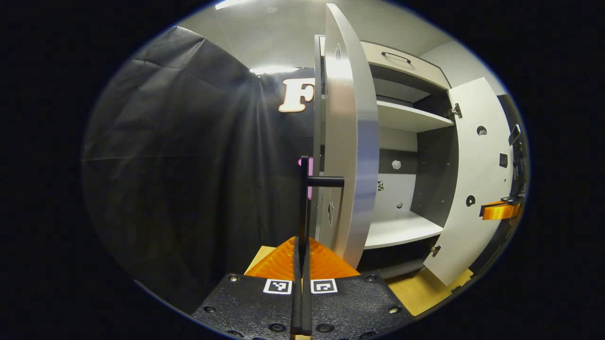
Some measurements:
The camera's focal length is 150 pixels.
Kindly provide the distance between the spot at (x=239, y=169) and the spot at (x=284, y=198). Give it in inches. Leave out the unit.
5
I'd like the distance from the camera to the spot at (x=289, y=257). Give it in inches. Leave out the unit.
4
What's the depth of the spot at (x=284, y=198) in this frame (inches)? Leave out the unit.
14
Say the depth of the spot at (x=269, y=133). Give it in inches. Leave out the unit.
14
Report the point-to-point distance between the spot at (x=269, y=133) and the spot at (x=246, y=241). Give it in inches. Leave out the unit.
12
